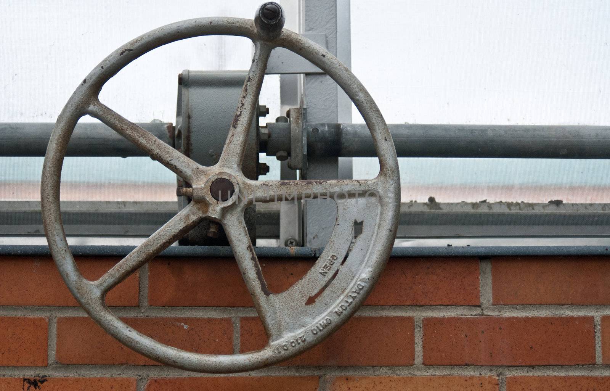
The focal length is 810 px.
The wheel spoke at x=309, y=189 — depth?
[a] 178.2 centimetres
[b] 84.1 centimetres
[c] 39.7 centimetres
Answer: b
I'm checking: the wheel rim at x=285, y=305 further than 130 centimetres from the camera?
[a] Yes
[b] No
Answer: b
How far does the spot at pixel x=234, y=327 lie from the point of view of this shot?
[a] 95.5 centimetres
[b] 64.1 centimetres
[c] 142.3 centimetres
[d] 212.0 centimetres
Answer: a
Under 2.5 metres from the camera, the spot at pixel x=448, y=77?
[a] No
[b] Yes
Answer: b
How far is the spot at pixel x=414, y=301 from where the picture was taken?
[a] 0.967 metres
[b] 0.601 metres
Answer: a
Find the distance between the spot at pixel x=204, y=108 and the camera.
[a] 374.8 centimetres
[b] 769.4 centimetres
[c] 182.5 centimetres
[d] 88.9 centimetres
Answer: d
